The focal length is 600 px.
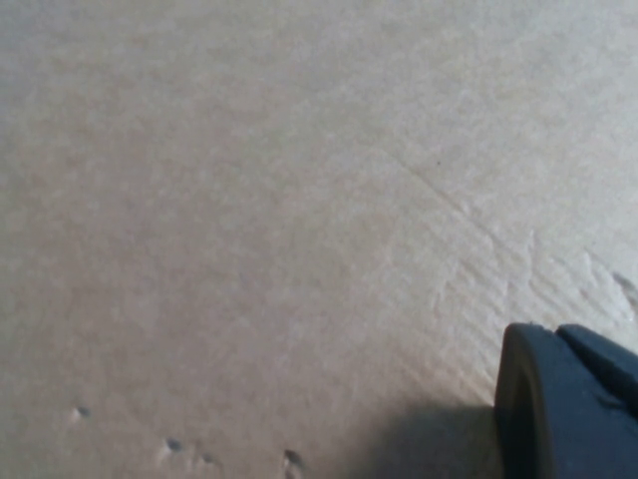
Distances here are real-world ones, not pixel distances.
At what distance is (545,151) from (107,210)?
139mm

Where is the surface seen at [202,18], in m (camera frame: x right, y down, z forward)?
(-0.040, -0.084, 0.223)

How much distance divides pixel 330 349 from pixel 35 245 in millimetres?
79

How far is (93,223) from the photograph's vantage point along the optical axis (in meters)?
0.161

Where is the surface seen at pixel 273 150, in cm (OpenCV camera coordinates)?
(-1.2, -3.0, 18.6)

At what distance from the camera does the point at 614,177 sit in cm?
19.6

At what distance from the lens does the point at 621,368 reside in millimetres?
98

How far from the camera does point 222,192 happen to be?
0.173 m

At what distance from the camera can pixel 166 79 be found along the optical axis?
0.200 metres

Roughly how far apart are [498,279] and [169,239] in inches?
3.53

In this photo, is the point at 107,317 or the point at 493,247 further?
the point at 493,247

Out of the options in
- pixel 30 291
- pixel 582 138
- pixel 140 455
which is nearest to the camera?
pixel 140 455

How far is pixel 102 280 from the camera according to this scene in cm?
15.1

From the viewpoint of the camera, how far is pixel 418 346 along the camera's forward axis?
5.90 inches

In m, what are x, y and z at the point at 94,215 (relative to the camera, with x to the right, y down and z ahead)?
(-0.059, -0.009, 0.163)

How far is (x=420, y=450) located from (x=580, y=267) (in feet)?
0.247

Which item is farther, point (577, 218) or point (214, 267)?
point (577, 218)

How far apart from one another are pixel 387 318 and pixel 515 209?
59mm

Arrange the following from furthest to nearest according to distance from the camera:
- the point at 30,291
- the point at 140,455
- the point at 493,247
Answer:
the point at 493,247, the point at 30,291, the point at 140,455

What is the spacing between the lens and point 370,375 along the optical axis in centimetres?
14.4

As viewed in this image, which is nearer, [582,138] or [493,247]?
[493,247]

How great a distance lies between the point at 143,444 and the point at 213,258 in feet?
0.164

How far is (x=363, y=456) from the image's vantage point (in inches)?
5.18
